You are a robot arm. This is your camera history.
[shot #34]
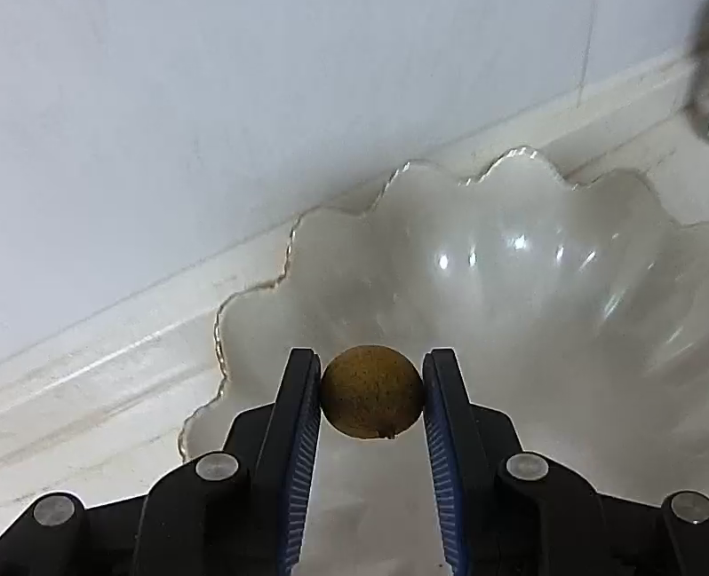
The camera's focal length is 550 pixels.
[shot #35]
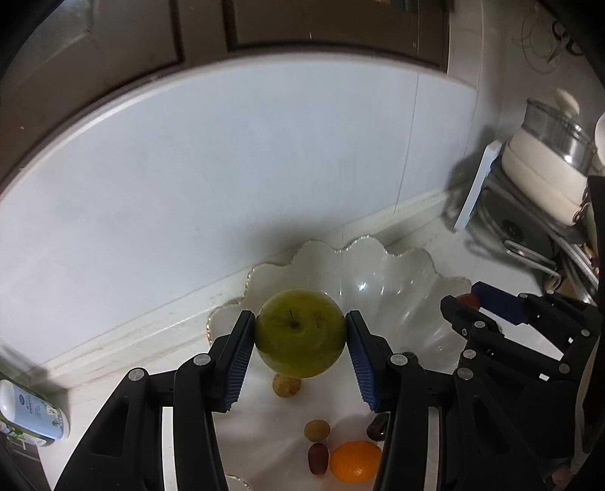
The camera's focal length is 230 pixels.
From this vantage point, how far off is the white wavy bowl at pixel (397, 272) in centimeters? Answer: 24.2 centimetres
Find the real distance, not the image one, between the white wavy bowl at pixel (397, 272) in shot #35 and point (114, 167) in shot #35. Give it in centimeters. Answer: 27.6 centimetres
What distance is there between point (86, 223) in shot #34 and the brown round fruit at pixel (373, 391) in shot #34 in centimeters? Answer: 17.2 centimetres
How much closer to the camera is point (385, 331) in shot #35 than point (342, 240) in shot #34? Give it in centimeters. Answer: 4.1 centimetres
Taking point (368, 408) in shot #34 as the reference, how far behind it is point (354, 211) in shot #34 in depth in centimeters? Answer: 18.8 centimetres
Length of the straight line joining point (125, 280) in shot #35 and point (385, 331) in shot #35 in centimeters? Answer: 27.0 centimetres
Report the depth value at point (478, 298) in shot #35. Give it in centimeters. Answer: 13.8 centimetres
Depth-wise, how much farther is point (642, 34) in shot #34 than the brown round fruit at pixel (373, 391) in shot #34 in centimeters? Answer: 20.7 centimetres
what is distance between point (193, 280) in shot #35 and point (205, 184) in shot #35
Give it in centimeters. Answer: 10.1 centimetres
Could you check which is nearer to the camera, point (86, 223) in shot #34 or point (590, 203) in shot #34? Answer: point (86, 223) in shot #34
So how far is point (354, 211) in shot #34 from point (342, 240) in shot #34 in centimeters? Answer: 3.1 centimetres
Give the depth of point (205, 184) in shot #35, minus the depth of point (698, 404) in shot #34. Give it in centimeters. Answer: -8.0 centimetres
